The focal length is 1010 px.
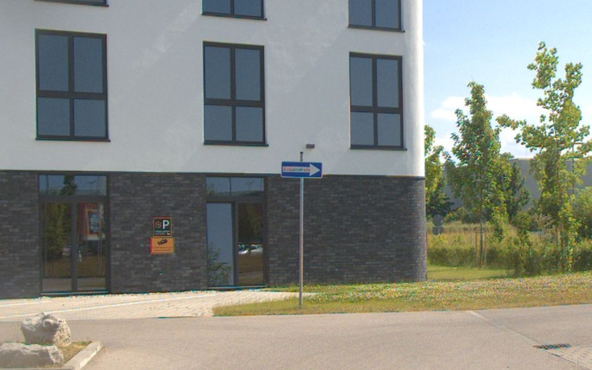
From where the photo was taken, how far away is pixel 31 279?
24.7 metres

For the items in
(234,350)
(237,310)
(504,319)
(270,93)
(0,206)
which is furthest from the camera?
(270,93)

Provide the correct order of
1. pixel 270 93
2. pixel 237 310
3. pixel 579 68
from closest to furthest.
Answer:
pixel 237 310 → pixel 270 93 → pixel 579 68

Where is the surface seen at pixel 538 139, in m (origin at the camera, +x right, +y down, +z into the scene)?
(7.54, -1.36, 31.09)

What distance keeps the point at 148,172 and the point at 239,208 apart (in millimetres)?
2603

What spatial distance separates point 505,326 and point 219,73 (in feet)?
42.7

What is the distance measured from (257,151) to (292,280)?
3400 mm

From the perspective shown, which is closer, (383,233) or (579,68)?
(383,233)

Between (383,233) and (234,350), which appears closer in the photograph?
(234,350)

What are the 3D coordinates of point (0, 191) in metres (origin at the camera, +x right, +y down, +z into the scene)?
(-6.90, 0.16, 24.61)

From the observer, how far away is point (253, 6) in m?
27.5

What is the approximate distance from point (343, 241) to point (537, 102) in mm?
8135

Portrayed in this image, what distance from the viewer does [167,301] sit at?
74.9 feet

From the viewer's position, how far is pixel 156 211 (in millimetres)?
25879

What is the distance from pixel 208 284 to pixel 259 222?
2190mm

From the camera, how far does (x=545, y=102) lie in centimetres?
3125

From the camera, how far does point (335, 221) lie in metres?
27.6

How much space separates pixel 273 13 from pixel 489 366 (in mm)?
17082

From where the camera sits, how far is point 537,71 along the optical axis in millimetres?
31302

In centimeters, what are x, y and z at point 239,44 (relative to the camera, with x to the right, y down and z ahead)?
(-146, -349, 2692)

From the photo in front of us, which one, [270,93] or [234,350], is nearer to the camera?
[234,350]

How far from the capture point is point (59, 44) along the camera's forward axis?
1010 inches

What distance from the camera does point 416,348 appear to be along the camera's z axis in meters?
13.8
